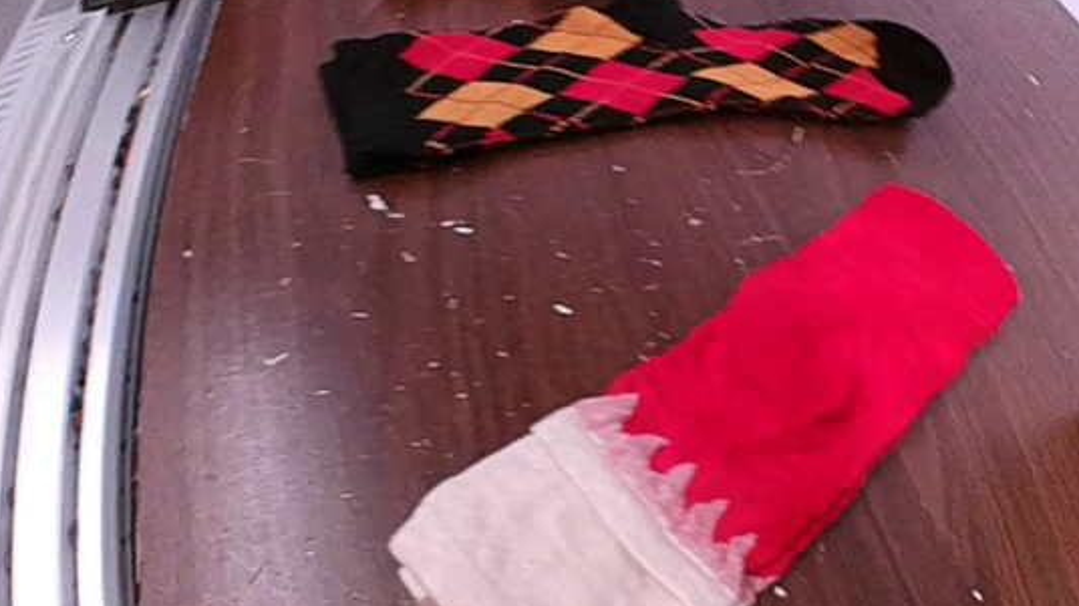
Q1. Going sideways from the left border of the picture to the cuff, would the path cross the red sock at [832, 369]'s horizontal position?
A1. no

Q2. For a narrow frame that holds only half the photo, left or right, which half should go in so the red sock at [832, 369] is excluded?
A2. left

